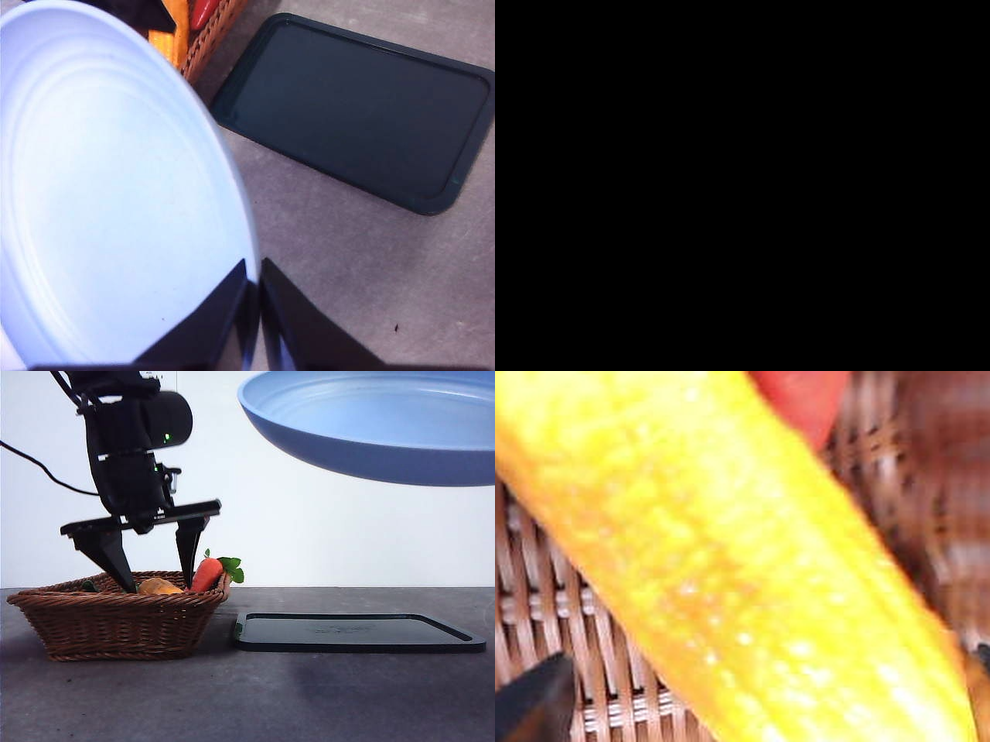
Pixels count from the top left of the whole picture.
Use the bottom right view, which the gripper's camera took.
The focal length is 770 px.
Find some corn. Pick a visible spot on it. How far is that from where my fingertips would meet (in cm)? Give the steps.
Where the fingertips would meet: pixel (781, 670), depth: about 12.3 cm
Corn: pixel (727, 637), depth: about 12.7 cm
Ahead = object depth - fingertip depth = 12.7 - 12.3 = 0.4 cm
Right of the fingertips: about -0.9 cm
Down from the fingertips: about -0.4 cm
Straight-line distance = sqrt(ahead^2 + right^2 + down^2) = sqrt(0.4^2 + (-0.9)^2 + (-0.4)^2) = 1.1 cm
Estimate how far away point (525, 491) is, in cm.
12.8
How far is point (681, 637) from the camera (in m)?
0.128
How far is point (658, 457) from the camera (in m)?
0.121
